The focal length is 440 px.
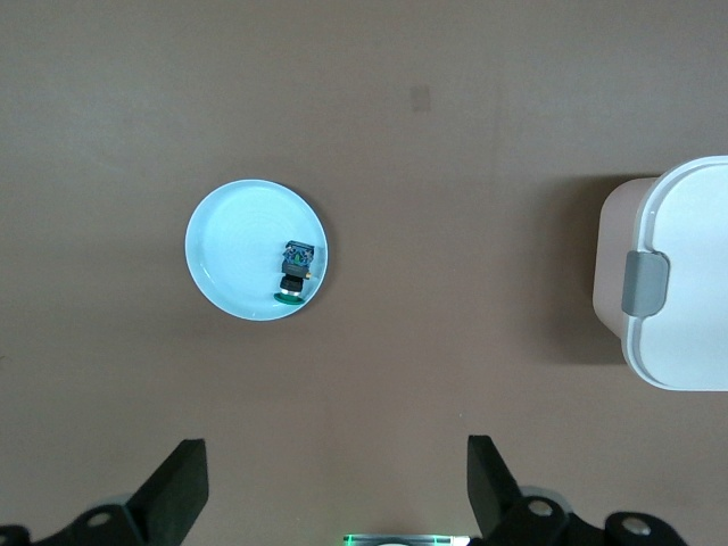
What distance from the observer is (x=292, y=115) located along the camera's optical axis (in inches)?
21.35

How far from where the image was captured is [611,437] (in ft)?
2.072

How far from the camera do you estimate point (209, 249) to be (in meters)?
0.581

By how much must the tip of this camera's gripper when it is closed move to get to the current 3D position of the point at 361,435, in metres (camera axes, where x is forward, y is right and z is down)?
(0.477, 0.001, 0.167)

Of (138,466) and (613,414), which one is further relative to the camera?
(138,466)

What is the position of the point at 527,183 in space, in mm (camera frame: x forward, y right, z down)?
(553, 201, -119)

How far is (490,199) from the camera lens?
22.00 inches

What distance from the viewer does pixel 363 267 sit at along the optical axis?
0.584 m

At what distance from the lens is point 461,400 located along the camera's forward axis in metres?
0.625

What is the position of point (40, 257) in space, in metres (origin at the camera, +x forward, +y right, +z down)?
(0.594, -0.445, -0.028)

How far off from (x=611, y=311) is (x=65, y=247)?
0.699 meters

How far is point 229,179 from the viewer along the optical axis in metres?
0.563

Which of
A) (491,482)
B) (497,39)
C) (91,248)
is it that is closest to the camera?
(491,482)

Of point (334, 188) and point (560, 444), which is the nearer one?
point (334, 188)

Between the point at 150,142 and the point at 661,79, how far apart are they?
63.0cm

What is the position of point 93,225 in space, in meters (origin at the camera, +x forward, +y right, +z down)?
(0.582, -0.364, -0.069)

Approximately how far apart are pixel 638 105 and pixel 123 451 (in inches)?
33.49

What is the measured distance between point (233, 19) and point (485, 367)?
1.794 feet

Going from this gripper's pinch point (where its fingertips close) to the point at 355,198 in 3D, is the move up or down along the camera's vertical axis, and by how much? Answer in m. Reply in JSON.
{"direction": "up", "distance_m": 0.164}

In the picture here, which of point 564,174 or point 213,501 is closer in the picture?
point 564,174

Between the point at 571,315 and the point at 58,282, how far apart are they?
70.1cm

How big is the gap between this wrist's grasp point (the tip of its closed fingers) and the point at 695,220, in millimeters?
425

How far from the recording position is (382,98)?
0.535 meters

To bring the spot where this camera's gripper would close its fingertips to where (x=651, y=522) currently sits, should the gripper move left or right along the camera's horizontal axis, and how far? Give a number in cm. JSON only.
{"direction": "right", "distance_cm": 7.1}

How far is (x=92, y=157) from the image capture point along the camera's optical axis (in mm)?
561

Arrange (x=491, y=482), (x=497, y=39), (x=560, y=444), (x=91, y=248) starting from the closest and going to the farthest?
(x=491, y=482) < (x=497, y=39) < (x=91, y=248) < (x=560, y=444)

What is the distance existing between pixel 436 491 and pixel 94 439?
1.703 feet
